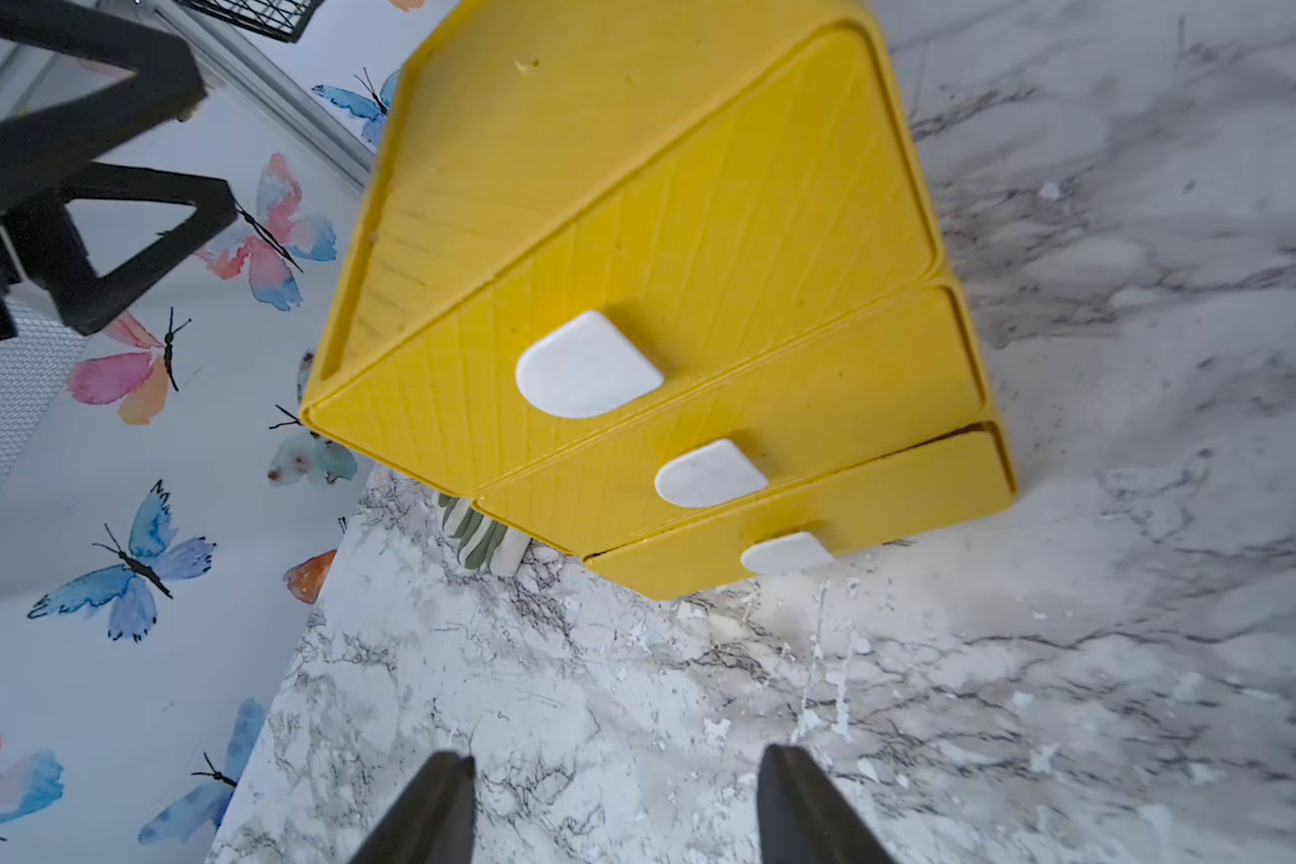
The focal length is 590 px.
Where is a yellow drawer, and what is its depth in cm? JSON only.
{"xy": [769, 225], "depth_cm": 13.5}
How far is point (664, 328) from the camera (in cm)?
16.2
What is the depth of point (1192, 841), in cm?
18.8
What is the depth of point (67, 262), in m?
0.22
